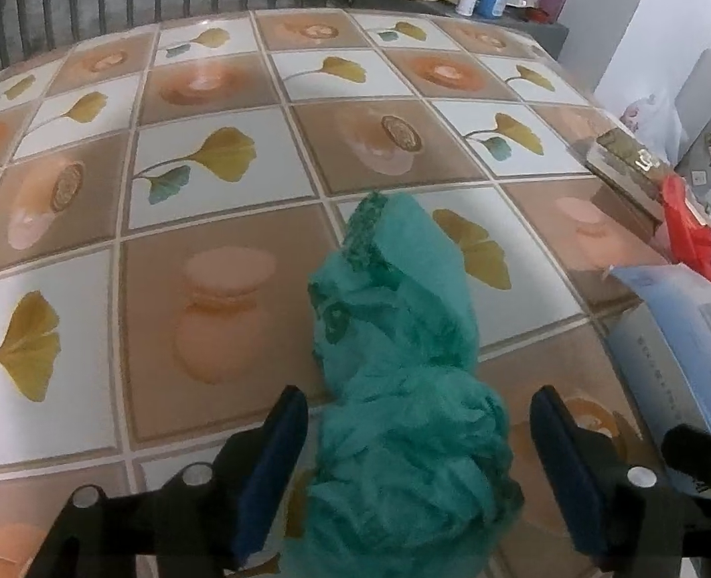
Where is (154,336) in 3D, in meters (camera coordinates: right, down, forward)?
(-0.077, 0.017, 0.143)

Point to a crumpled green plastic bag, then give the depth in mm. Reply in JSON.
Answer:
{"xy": [408, 413], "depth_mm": 98}

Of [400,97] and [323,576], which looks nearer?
[323,576]

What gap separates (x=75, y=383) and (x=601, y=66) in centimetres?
140.6

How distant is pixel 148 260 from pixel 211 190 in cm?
5.0

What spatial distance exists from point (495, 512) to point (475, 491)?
0.035 ft

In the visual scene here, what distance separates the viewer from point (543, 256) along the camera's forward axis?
19.3 cm

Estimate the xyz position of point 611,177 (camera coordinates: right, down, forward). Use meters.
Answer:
(0.178, -0.081, 0.243)

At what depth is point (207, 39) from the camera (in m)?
0.31

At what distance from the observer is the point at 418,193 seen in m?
0.21

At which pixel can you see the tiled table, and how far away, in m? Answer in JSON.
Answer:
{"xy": [146, 313], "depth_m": 0.148}

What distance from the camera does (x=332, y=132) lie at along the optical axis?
0.769 ft

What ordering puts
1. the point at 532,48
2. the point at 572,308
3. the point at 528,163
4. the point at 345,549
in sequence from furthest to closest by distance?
the point at 532,48
the point at 528,163
the point at 572,308
the point at 345,549

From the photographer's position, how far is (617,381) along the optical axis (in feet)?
0.50

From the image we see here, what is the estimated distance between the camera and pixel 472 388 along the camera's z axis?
10.2 cm

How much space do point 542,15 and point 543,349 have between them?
1.16 metres

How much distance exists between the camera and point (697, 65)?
3.331 feet

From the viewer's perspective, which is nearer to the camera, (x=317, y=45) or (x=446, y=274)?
(x=446, y=274)

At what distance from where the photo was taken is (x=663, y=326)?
13.4 cm
